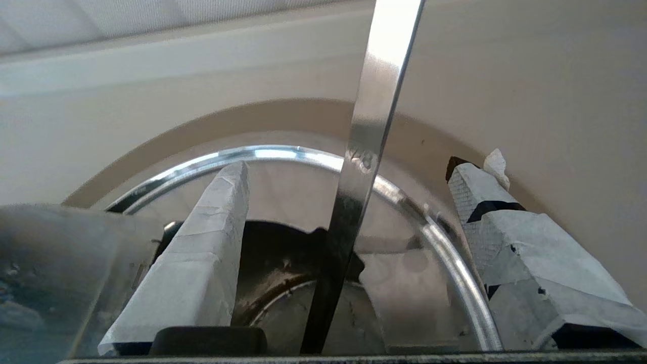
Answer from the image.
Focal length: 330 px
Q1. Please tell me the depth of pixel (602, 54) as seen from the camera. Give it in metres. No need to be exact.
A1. 0.17m

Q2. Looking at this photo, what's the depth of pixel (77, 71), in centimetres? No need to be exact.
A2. 27cm

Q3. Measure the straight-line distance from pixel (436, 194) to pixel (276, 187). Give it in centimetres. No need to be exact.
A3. 9cm

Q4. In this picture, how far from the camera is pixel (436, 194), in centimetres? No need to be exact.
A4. 15cm

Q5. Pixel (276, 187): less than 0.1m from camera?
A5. Nope

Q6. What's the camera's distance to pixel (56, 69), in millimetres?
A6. 268mm

